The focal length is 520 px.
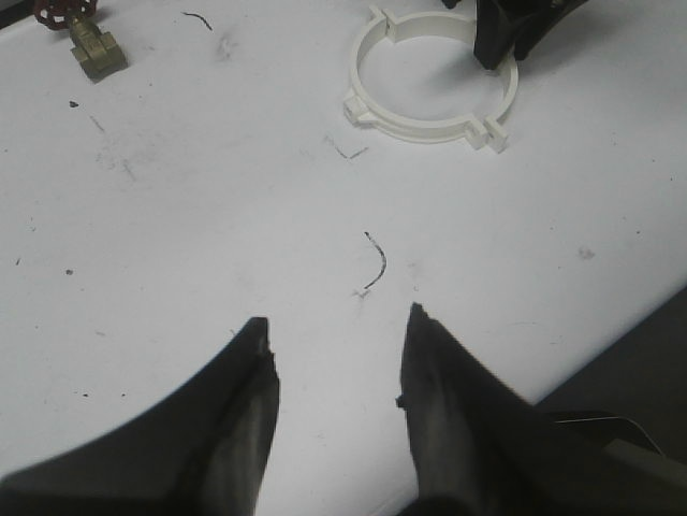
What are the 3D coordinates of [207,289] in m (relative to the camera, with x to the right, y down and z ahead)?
(-0.092, 0.037, 0.354)

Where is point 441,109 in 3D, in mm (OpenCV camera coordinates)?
(76, -97, 411)

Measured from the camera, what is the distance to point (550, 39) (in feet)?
1.435

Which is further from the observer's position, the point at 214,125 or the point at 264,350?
the point at 214,125

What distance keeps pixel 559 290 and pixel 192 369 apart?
0.242 metres

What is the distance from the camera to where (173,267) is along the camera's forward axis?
36.2 centimetres

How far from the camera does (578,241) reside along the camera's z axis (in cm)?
36.2

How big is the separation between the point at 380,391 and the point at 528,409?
25.2 centimetres

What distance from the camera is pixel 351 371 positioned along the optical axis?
32.9cm

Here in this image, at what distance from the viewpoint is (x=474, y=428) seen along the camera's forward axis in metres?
0.079

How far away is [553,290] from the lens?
1.140ft

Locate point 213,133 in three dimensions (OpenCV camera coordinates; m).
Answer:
(-0.101, -0.077, 0.407)

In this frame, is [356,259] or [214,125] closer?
[356,259]

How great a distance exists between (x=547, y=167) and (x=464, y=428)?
34.0 cm

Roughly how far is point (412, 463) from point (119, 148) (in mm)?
304

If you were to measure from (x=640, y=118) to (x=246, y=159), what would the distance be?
30.0 centimetres

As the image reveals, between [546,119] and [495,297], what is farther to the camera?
[546,119]

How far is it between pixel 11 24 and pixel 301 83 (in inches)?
10.38

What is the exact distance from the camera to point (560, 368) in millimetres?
327

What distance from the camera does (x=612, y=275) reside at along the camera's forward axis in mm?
351

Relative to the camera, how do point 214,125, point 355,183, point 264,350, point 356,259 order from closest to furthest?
1. point 264,350
2. point 356,259
3. point 355,183
4. point 214,125

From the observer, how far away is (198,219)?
37.6cm

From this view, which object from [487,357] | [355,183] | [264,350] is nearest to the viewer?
[264,350]
